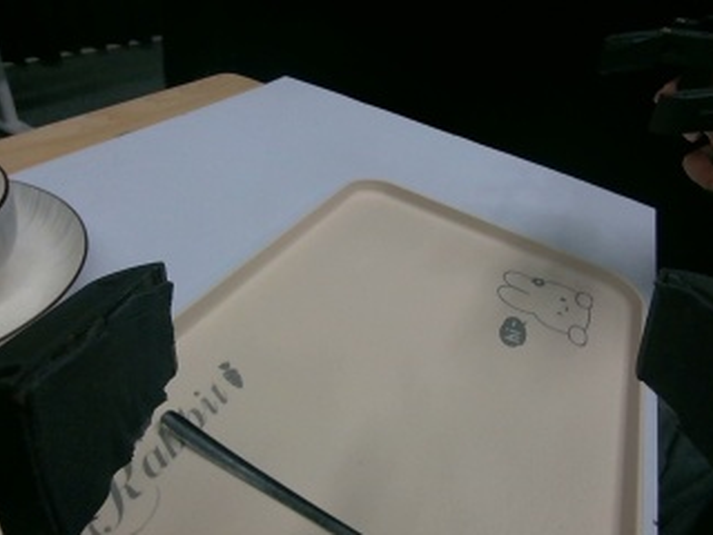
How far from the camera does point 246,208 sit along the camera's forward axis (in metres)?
0.408

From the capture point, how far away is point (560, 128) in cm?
90.3

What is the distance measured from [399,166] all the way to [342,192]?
11.6cm

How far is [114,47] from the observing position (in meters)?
2.357

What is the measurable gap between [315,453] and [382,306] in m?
0.122

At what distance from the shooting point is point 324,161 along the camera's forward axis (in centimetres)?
49.7

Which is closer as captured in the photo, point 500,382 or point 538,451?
point 538,451

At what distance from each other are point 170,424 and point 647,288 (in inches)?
15.30

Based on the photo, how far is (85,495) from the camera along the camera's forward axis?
6.5 cm

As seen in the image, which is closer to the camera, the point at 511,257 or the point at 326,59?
the point at 511,257

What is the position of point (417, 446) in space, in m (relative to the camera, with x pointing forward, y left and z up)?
(0.256, -0.033, -0.095)

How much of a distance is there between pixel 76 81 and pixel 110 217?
2.072 metres

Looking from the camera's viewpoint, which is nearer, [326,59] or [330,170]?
[330,170]

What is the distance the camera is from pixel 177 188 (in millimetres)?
414

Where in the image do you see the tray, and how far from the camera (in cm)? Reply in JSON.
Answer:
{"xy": [424, 368], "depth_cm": 29.9}

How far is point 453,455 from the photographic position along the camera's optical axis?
0.835 feet

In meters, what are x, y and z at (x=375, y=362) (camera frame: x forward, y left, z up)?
(0.297, -0.012, -0.058)

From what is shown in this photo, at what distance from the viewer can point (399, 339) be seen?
31.5cm
